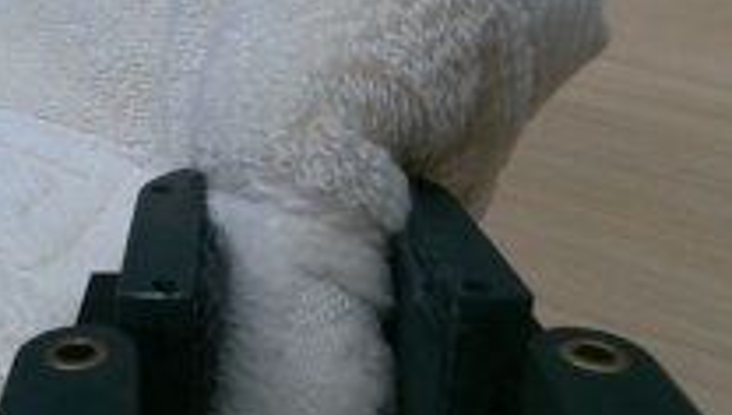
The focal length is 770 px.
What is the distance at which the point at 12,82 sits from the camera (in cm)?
12.8

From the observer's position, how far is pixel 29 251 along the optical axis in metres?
0.091

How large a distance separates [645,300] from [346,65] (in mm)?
145

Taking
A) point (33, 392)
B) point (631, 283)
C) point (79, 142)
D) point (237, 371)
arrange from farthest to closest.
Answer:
point (631, 283) → point (79, 142) → point (237, 371) → point (33, 392)

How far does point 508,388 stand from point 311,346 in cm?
2.0

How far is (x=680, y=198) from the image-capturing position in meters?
0.225

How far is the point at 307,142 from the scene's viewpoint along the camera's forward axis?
0.281 feet

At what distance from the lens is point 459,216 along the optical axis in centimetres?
9.0

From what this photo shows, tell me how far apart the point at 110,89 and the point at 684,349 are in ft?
0.491

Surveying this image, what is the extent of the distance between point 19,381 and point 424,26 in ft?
0.192

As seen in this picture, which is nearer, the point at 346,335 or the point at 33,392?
the point at 33,392

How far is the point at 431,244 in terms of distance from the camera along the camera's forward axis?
0.083 m

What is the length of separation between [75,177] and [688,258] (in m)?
0.165

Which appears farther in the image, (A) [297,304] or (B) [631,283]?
(B) [631,283]

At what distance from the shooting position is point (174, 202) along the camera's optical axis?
0.085m

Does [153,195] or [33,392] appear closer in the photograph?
[33,392]

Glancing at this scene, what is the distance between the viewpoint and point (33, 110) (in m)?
0.122

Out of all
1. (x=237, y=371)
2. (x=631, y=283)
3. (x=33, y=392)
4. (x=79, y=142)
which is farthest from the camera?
(x=631, y=283)

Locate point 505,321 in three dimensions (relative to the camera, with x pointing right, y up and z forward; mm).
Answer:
(12, -11, 75)

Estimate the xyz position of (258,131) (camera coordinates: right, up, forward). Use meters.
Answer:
(-0.012, 0.009, 0.086)

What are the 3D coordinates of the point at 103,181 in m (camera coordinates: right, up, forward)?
(-0.037, 0.004, 0.103)

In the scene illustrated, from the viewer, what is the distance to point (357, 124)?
0.290ft

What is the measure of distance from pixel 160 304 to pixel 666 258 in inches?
6.80
